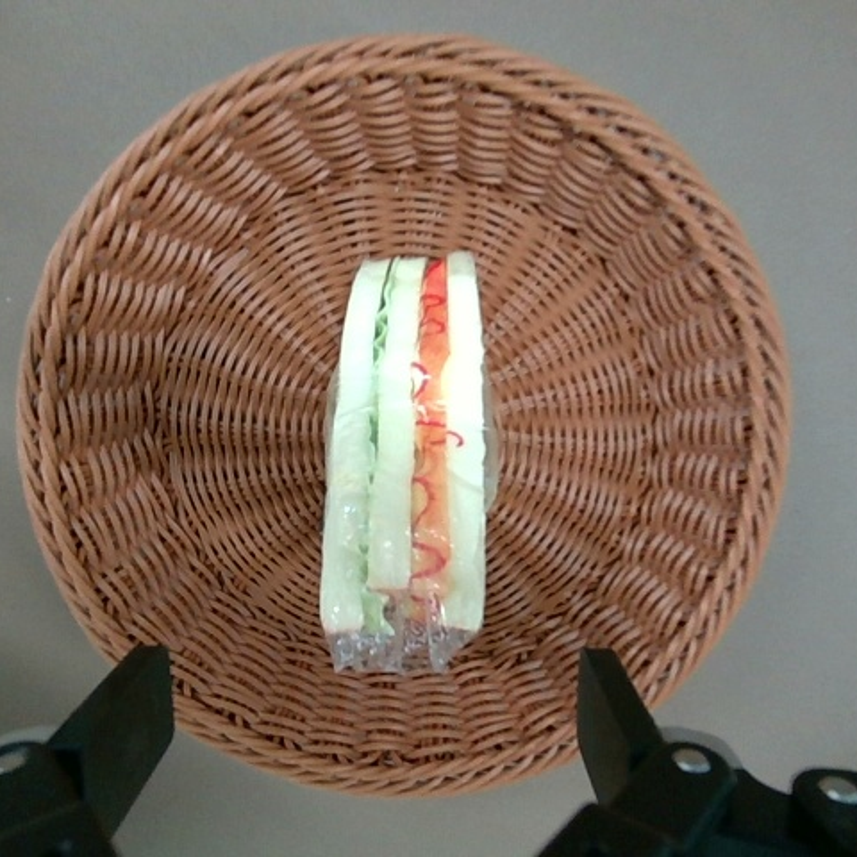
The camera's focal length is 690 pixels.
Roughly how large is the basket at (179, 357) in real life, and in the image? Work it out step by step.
Physical span ≈ 28.9 cm
Edge pixels: (18, 416), (786, 416)
Span in the image = 786 − 18 = 768 px
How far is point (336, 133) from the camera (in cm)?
26.4
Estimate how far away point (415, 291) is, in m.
0.256
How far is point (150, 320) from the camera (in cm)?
28.5
